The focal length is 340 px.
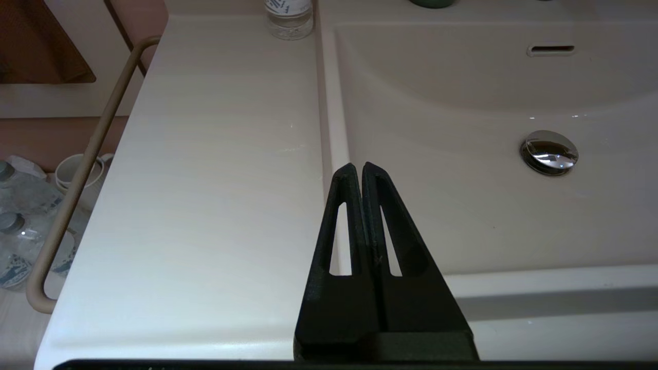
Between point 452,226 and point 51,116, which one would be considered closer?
point 452,226

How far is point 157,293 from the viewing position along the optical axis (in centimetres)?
25.5

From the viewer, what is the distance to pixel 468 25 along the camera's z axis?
0.42m

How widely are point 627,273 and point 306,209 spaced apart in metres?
0.24

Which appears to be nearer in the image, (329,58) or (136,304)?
(136,304)

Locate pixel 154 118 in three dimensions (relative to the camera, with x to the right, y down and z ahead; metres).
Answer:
(-0.192, -0.078, 0.369)

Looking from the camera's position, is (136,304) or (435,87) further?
(435,87)

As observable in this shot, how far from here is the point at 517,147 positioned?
45.4 centimetres

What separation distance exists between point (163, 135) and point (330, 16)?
251 millimetres

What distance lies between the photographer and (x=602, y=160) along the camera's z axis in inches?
16.97

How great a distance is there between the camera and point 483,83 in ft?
1.53

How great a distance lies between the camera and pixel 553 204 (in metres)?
0.40

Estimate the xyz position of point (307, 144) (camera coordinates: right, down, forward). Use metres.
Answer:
(-0.022, -0.048, 0.362)

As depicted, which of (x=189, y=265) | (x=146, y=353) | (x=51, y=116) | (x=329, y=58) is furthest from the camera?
(x=51, y=116)

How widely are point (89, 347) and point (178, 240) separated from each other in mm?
94

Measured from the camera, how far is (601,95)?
473 mm

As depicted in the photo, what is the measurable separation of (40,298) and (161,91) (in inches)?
9.67

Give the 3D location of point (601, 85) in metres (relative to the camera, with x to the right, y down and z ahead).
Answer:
(0.390, -0.147, 0.465)

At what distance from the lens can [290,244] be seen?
0.28 meters

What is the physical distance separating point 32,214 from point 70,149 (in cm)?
23.8

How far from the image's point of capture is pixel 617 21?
420mm

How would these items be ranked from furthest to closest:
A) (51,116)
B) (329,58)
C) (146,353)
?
(51,116) > (329,58) > (146,353)

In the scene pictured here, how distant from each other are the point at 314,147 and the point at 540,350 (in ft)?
0.88
